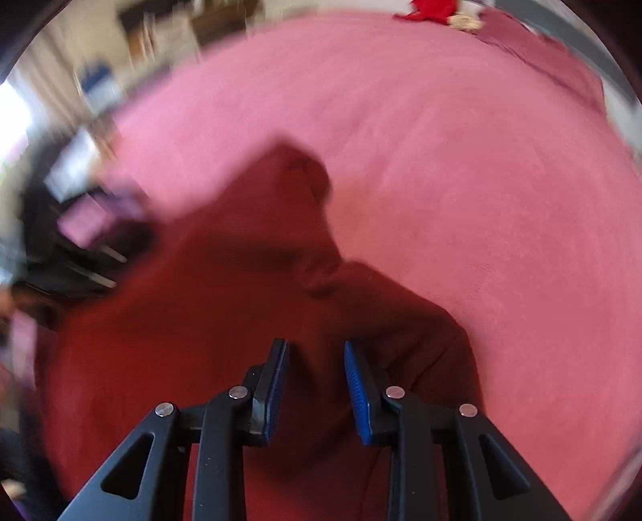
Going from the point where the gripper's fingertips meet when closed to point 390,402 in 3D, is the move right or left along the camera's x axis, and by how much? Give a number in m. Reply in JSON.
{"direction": "right", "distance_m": 0.024}

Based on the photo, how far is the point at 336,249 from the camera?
0.157 m

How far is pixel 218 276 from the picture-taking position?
0.486 ft

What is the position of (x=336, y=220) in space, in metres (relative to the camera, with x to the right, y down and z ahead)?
(0.016, -0.039, 0.166)

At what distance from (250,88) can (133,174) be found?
0.671ft

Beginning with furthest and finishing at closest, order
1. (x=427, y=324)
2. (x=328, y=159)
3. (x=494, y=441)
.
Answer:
(x=328, y=159)
(x=427, y=324)
(x=494, y=441)

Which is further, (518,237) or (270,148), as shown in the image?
(270,148)

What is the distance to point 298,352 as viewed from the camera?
0.424 feet

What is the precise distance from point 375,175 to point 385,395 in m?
0.159

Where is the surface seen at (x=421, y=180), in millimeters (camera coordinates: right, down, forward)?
(84, -75, 170)

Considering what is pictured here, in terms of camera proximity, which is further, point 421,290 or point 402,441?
point 421,290

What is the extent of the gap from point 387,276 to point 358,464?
0.112 m

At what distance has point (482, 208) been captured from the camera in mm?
155

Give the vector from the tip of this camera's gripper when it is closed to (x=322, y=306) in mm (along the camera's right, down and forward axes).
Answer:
(4, -20, 9)

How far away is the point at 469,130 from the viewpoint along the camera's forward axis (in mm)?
189

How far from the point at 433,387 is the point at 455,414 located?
2.05 inches

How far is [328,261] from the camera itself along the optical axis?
15.1 centimetres

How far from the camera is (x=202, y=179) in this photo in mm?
204

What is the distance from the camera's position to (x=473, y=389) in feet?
0.349

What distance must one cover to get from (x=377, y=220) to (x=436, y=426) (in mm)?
132

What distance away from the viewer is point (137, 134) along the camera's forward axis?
0.974 feet

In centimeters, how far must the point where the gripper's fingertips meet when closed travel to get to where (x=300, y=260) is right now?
5.2

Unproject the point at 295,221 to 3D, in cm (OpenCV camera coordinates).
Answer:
(-1.3, -3.7, 16.0)

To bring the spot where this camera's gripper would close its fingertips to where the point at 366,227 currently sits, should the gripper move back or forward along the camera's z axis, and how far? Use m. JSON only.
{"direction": "forward", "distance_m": 0.032}

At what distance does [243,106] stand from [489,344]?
0.352m

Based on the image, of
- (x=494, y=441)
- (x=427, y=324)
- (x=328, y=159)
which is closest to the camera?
(x=494, y=441)

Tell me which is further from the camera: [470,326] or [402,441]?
[470,326]
